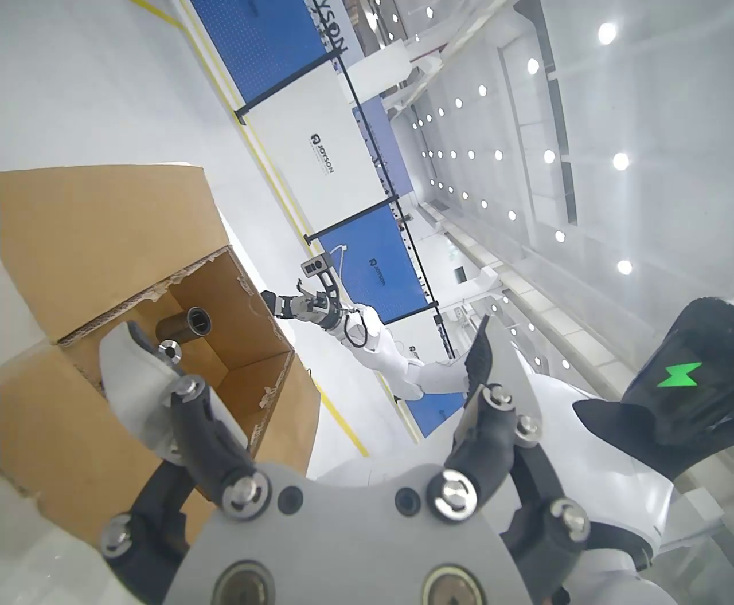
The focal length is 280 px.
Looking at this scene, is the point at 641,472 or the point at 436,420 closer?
the point at 641,472

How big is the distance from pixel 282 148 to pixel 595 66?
4.43 meters

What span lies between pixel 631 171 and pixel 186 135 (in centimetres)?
538.3

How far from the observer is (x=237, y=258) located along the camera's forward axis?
468 millimetres

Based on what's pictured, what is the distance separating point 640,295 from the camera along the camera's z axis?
13.283 feet

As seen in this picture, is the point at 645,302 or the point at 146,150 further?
the point at 645,302

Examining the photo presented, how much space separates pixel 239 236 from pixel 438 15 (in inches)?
245.15

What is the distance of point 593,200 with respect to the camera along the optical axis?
167.85 inches

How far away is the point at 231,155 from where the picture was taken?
7.490 ft

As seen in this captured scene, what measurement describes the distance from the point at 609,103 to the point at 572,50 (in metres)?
0.97

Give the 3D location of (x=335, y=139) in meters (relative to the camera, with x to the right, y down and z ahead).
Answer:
(-0.155, -1.626, 2.622)

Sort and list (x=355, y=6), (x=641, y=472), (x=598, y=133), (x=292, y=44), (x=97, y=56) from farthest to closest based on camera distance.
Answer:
1. (x=355, y=6)
2. (x=598, y=133)
3. (x=292, y=44)
4. (x=97, y=56)
5. (x=641, y=472)

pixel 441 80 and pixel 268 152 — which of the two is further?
pixel 441 80

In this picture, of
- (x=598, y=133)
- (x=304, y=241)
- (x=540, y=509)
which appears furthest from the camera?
(x=598, y=133)

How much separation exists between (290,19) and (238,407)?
320.0cm

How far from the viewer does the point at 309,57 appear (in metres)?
2.34

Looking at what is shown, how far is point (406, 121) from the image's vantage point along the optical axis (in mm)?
6757

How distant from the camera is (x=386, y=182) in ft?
9.24

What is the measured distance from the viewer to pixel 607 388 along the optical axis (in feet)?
13.89

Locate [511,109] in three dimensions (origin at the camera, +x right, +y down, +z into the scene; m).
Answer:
(3.016, -3.737, 4.943)

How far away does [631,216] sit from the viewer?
3779 millimetres

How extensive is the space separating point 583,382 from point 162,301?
20.582 ft

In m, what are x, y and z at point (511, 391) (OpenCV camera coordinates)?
(0.050, 0.026, 0.085)
